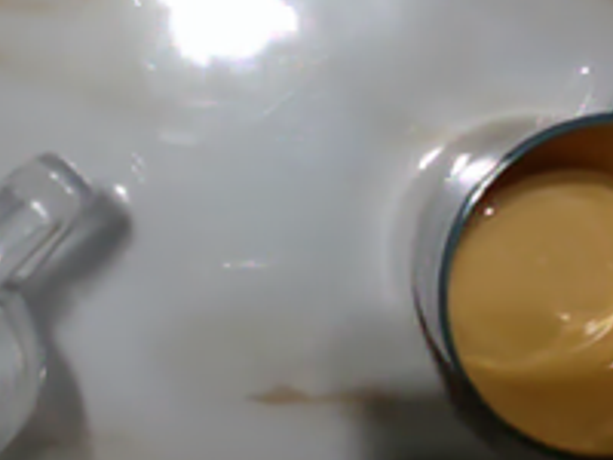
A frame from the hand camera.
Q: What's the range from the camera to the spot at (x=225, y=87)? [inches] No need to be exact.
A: 17 in
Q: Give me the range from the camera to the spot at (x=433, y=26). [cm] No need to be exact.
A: 42 cm
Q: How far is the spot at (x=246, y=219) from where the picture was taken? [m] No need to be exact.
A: 0.43 m
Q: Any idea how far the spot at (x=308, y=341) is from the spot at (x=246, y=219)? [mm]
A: 42 mm
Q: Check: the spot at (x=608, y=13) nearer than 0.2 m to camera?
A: No
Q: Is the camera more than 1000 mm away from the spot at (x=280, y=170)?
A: No
